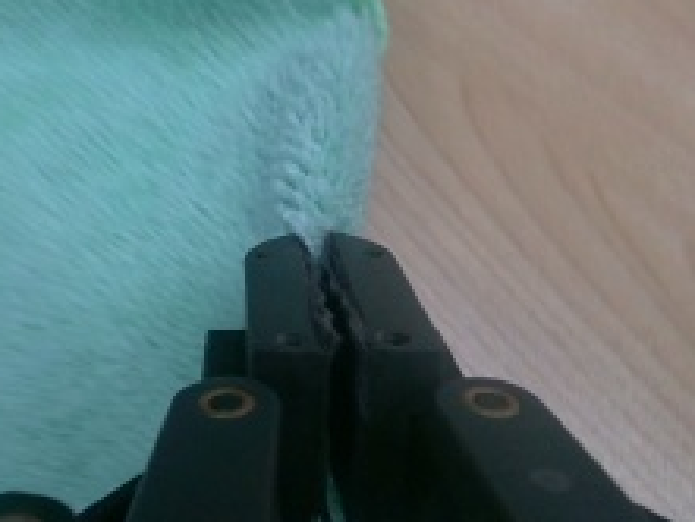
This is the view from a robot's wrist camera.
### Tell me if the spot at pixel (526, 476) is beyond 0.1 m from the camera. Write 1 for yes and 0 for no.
0

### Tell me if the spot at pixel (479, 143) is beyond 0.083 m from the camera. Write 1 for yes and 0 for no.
1

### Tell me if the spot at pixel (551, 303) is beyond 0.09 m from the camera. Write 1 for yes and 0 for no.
1

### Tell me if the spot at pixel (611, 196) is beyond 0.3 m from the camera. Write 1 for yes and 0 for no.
0

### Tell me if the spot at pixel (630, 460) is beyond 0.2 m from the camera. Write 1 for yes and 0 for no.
0

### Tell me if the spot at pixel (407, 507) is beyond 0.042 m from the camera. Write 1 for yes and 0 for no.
1

